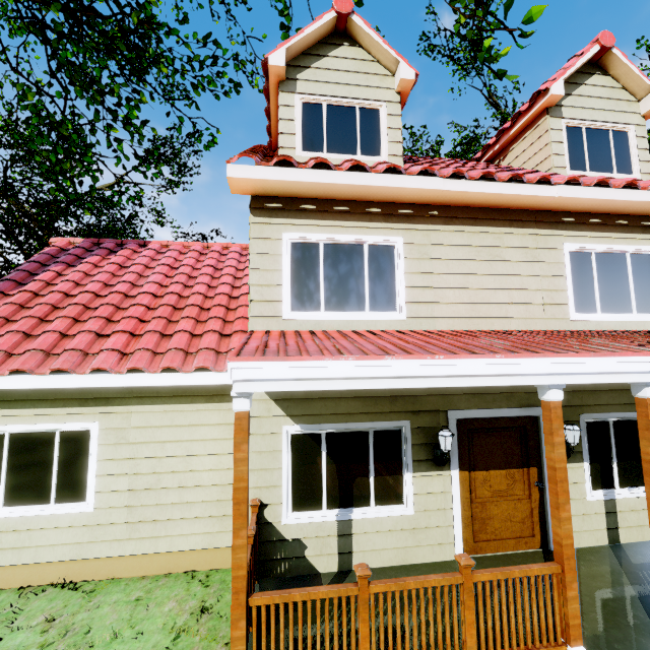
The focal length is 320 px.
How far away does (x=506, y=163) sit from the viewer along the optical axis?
7.22 metres

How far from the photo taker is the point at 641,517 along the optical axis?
5469mm

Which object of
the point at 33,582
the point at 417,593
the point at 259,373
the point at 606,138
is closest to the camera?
the point at 259,373

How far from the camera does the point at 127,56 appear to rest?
32.3 ft

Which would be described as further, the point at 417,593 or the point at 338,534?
the point at 338,534

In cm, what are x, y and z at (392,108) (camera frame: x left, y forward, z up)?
(-118, 568, 379)

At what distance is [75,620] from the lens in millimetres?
4375

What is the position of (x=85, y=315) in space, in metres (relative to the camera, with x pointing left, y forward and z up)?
(4.45, 6.04, 0.18)

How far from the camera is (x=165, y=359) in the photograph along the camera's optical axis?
5.22 meters

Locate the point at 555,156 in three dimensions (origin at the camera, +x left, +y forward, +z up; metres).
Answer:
(-4.26, 6.02, 3.11)

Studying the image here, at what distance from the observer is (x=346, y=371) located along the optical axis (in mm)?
3051

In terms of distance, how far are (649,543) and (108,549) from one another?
8796 mm

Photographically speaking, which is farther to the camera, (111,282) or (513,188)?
(111,282)

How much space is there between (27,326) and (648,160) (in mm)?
11788

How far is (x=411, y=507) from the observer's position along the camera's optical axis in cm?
499

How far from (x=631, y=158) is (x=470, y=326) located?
15.9 ft

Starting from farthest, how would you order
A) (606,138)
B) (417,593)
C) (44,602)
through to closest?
(606,138)
(44,602)
(417,593)

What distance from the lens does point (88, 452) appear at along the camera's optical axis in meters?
5.36

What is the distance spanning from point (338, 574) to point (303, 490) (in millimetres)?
1250

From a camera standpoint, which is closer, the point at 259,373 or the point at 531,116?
the point at 259,373

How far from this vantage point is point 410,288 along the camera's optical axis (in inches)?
212

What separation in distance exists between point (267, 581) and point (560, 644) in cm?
344

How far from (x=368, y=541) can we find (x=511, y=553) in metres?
2.35
